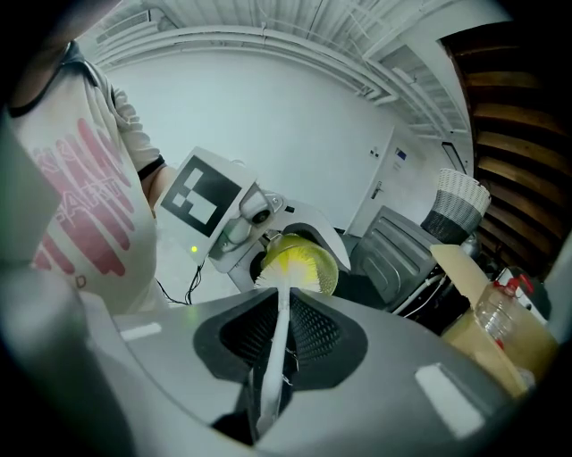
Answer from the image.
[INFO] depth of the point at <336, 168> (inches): 73.7
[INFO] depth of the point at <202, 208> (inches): 3.9
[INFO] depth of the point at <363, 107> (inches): 57.5
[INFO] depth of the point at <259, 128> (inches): 59.6
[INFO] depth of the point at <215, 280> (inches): 45.4
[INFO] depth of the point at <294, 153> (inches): 67.5
